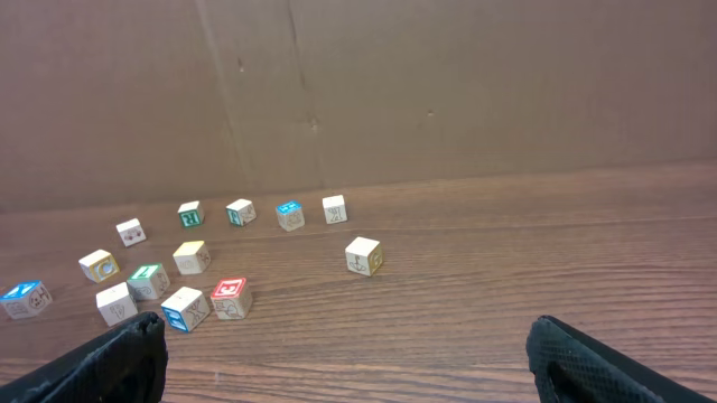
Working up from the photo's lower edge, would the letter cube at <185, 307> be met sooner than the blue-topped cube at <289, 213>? Yes.
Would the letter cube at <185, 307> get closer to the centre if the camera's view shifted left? Yes.
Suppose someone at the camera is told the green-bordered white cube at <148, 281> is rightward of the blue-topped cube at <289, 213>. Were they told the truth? No.
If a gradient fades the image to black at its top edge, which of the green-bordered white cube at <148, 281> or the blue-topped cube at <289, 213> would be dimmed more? The blue-topped cube.
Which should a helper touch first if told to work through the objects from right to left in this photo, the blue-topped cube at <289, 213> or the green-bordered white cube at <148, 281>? The blue-topped cube.
